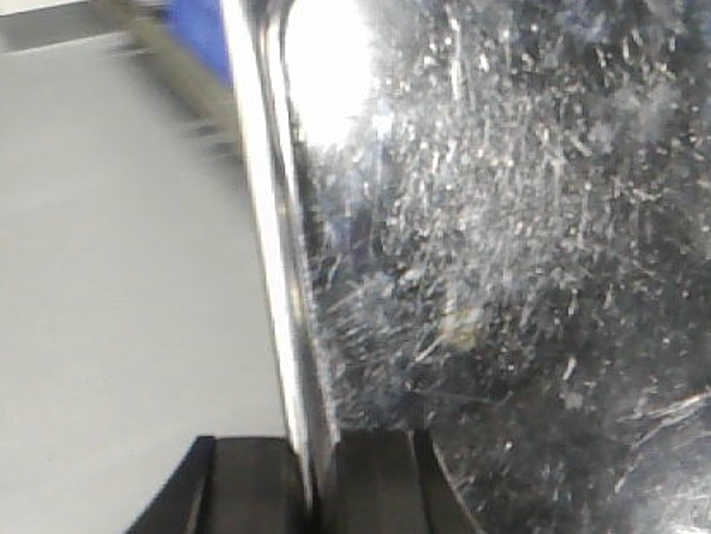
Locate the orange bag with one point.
No orange bag in view, so I can't say.
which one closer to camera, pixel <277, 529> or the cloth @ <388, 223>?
I don't see the cloth anywhere in the frame.
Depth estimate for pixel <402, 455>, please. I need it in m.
About 0.109 m
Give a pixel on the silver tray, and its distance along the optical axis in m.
<576, 248>, 0.172 m
